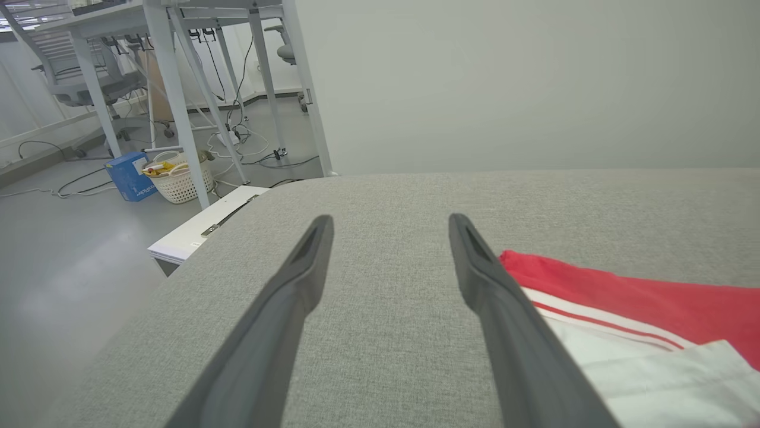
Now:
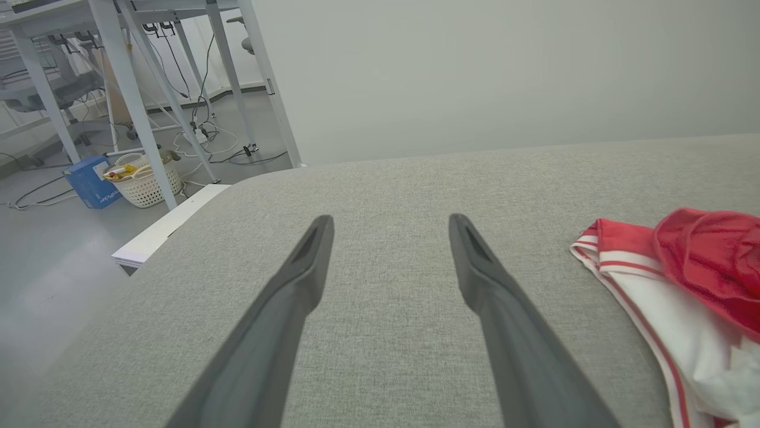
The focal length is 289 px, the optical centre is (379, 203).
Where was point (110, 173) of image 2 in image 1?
[149, 169]
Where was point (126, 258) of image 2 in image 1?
[161, 252]
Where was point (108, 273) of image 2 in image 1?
[143, 265]
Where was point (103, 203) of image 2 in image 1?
[139, 197]
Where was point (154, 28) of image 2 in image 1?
[197, 34]
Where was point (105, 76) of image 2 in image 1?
[148, 76]
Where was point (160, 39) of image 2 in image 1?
[202, 44]
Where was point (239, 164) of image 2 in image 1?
[268, 167]
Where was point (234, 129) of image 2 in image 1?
[265, 132]
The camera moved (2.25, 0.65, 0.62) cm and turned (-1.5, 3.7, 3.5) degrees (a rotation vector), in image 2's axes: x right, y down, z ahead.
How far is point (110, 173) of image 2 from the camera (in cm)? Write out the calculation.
Same point in image 1: (149, 169)
Lens distortion: too large to triangulate
Depth ≈ 114.3 cm
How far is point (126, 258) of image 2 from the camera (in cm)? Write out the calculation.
Same point in image 1: (161, 252)
Lens distortion: too large to triangulate
Depth ≈ 65.5 cm
